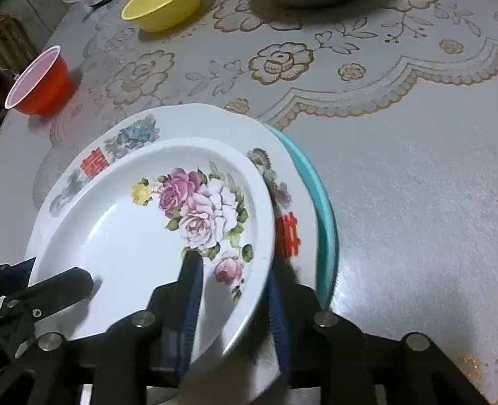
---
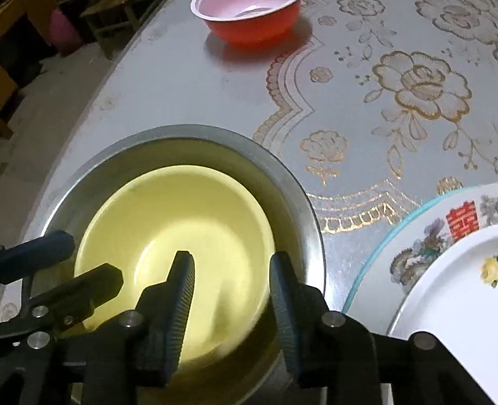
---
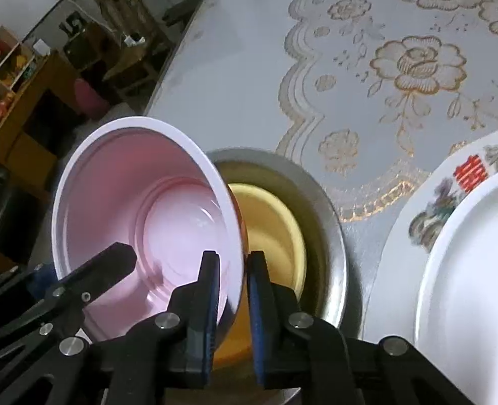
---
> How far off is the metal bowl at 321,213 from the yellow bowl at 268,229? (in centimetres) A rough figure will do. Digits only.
5
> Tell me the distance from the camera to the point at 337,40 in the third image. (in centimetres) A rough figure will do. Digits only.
29
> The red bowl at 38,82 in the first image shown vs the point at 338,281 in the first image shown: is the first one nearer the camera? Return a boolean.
False
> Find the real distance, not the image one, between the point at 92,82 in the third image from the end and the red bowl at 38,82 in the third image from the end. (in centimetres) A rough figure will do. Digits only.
7
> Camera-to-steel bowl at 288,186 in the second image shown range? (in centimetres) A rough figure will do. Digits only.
15
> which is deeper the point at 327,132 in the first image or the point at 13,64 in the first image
point at 13,64 in the first image
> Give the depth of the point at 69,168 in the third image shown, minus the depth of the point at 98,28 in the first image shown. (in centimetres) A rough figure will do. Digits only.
-31
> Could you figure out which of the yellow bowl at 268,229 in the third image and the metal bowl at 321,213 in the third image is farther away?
yellow bowl
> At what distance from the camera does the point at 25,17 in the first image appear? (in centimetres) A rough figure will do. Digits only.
147
